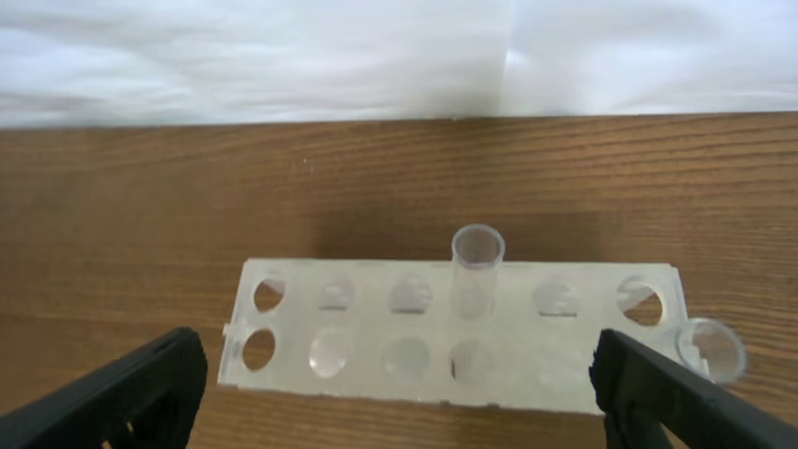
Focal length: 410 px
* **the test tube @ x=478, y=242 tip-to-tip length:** 1.5in
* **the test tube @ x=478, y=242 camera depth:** 6.8in
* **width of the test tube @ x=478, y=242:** 0.7in
